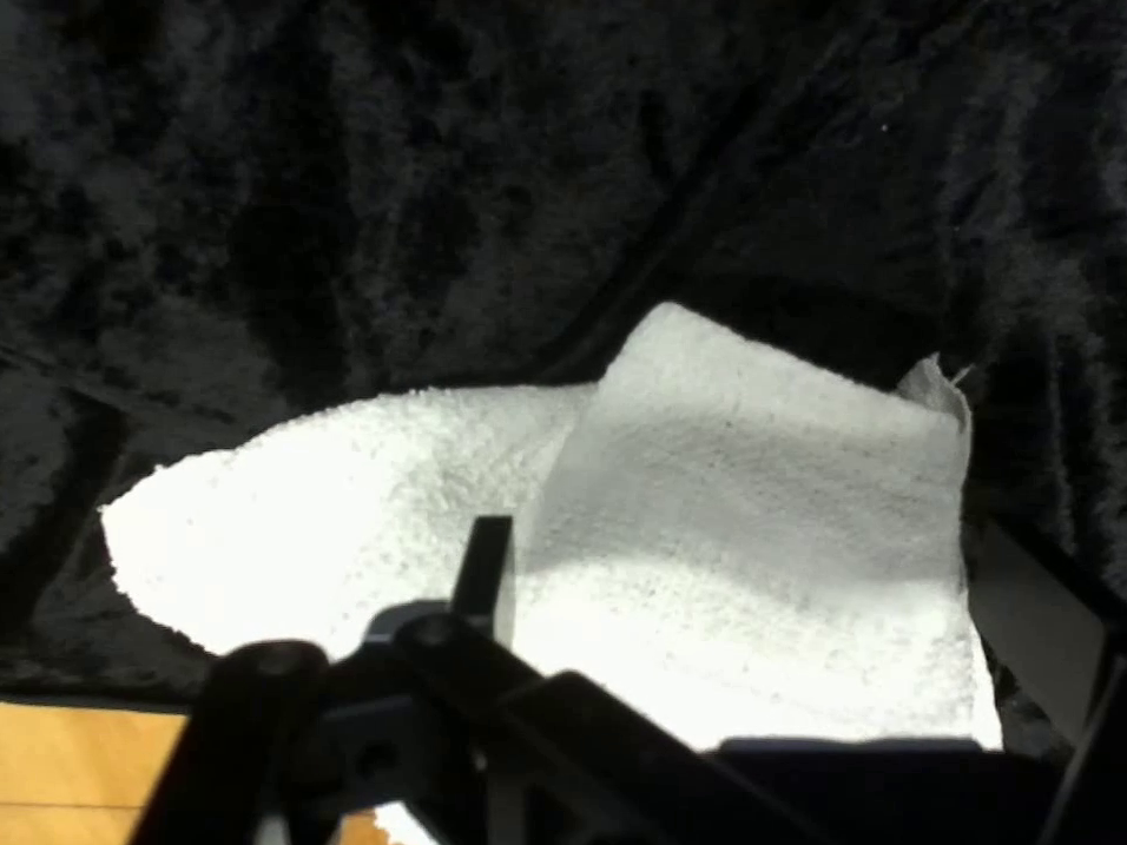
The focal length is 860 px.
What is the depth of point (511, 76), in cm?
16.7
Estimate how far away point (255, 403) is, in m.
0.206
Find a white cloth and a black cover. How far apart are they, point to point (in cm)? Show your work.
White cloth: pixel (726, 484), depth ~ 16.7 cm
Black cover: pixel (212, 216), depth ~ 18.4 cm
Difference across the image ~ 12.0 cm
Depth difference = 18.4 - 16.7 = 1.7 cm
Total distance = sqrt(difference across the image**2 + depth difference**2) = sqrt(12.0**2 + 1.7**2) = 12.1 cm
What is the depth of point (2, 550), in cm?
23.0
